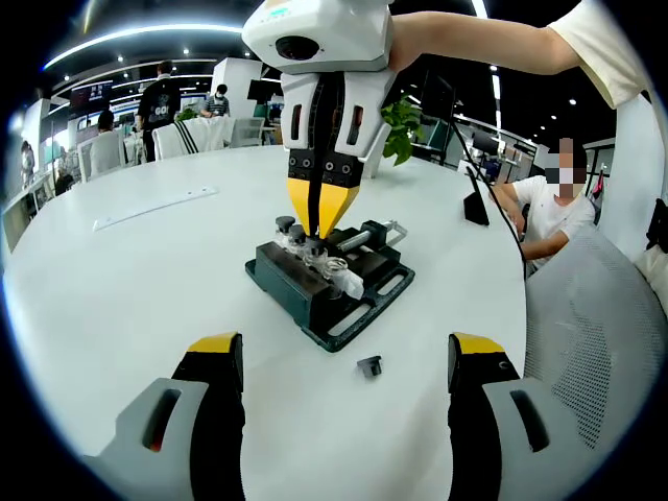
Prompt: What's the range from the camera to point [346, 427]?
Response: approx. 10.8 centimeters

Prompt: How much farther from the viewer is point [343, 228] than point [383, 135]?
Response: approx. 23.2 centimeters

Prompt: Point [461, 116] closer than point [215, 113]?
Response: no

Prompt: Estimate the camera's range to point [445, 132].
Response: approx. 166.0 centimeters

Prompt: Need depth of point [164, 220] from the camera.
Response: approx. 29.0 centimeters

